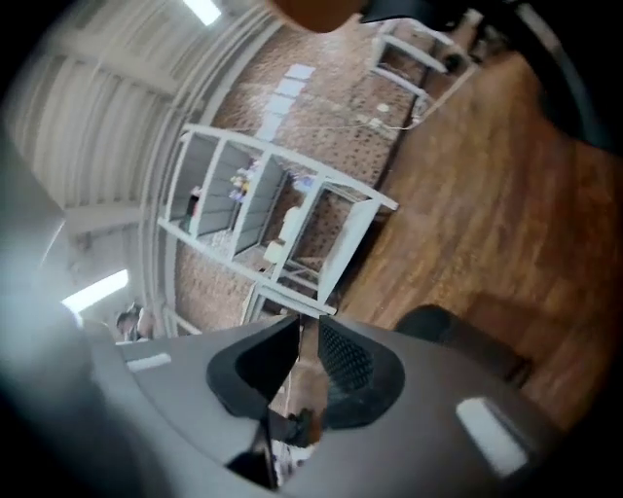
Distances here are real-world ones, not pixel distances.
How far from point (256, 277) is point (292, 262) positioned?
56.6 centimetres

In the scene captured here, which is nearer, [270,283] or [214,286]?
[270,283]

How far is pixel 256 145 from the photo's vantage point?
871 millimetres

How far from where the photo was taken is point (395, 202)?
0.90 meters

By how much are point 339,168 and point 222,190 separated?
1165 mm

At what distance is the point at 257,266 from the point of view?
5.662 feet

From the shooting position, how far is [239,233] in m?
1.05

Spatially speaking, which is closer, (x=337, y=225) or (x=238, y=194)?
(x=238, y=194)

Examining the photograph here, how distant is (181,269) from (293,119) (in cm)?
259.6

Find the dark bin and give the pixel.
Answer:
[461, 343]

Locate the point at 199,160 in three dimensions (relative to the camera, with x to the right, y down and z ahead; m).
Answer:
(-1.098, -0.830, 1.113)

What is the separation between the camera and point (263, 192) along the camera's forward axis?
3.866 ft

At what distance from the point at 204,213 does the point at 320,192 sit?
1.12 metres

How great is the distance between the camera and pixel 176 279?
1.90 meters

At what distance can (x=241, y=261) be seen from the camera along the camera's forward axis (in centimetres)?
173.8

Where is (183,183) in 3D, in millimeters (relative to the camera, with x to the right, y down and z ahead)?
(-1224, -588, 1084)

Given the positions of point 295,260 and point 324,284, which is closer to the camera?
point 324,284

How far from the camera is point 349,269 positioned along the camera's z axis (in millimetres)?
1274
